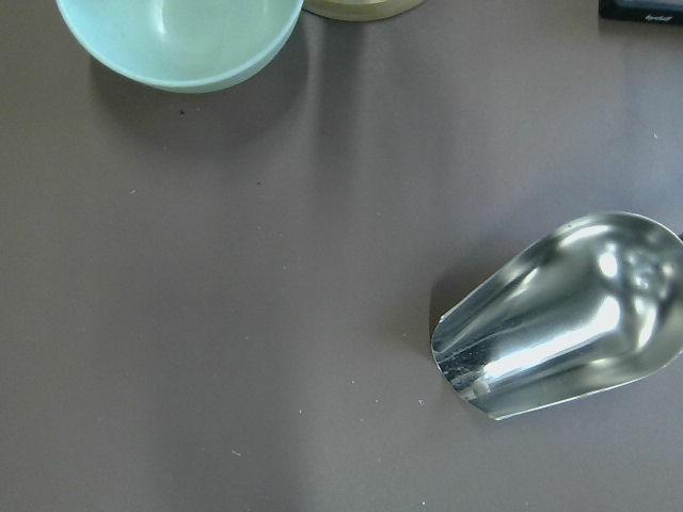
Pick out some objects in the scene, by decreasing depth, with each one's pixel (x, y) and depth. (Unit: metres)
- light blue bowl: [185, 46], 0.305 m
- metal scoop: [594, 304], 0.295 m

